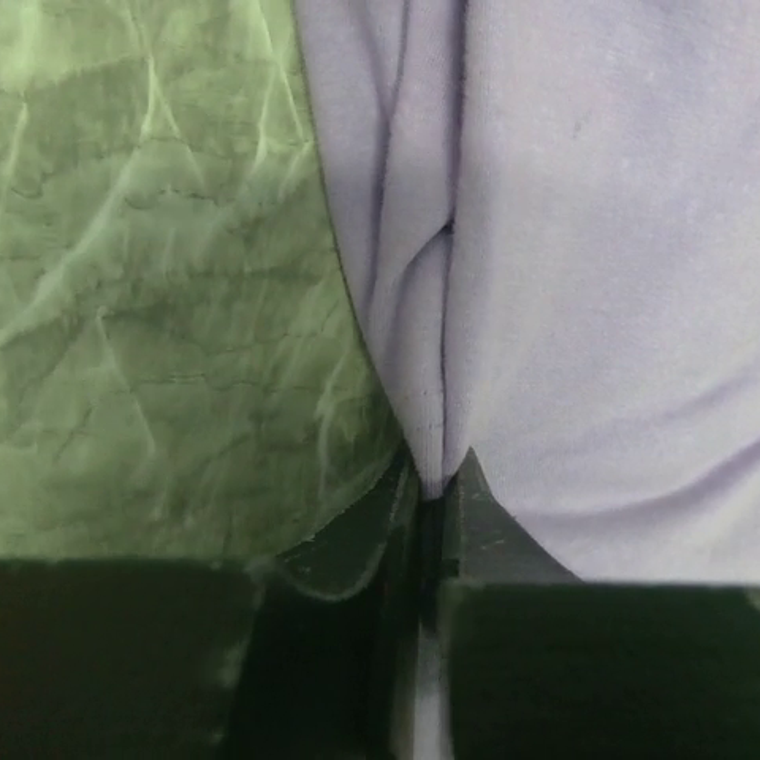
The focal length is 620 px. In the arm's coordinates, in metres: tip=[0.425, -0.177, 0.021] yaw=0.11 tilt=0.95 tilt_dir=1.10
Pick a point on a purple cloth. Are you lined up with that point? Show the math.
Purple cloth: pixel (683, 189)
Where the gripper would land if lowered vertically: (429, 453)
Error right in the image: about 0.088 m
Error up in the image: about 0.073 m
Image right, in the arm's axes = (cos(yaw), sin(yaw)) = (cos(0.11), sin(0.11)) = (0.994, 0.110)
Image up, in the arm's axes = (-sin(yaw), cos(yaw)) = (-0.110, 0.994)
Move = error right * image right + error up * image up = 0.088 * (0.994, 0.110) + 0.073 * (-0.110, 0.994) = (0.079, 0.082) m
New position = tip + move = (0.425, -0.177) + (0.079, 0.082) = (0.504, -0.095) m
Length of the move = sqrt(0.079^2 + 0.082^2) = 0.114 m
Lined up (within 0.02 m)? 0.114 >= 0.02, so no
